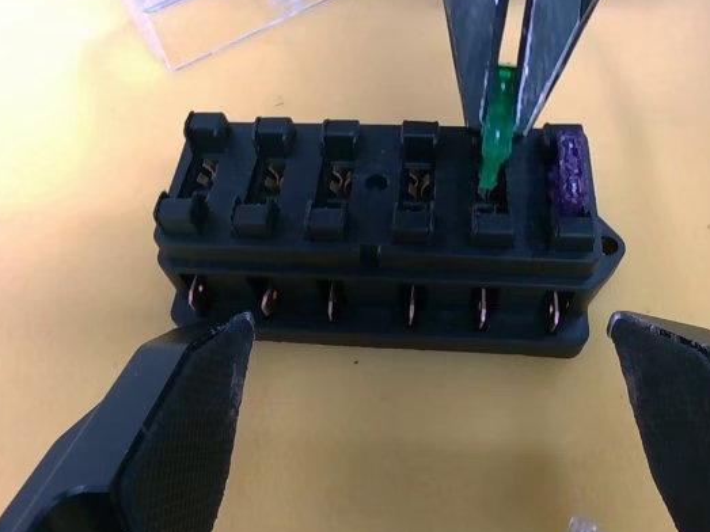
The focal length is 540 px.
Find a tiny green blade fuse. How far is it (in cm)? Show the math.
Pixel: (497, 132)
Edges: (491, 189), (505, 66)
Apparent size = sqrt((505 - 491)^2 + (189 - 66)^2) = 124 px
Real size ≈ 2.5 cm
Distance from the camera = focal length * real size / apparent size = 540 * 2.5 / 124 = 10.9 cm
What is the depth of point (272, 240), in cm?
11.6
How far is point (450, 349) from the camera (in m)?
0.129
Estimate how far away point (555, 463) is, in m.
0.113
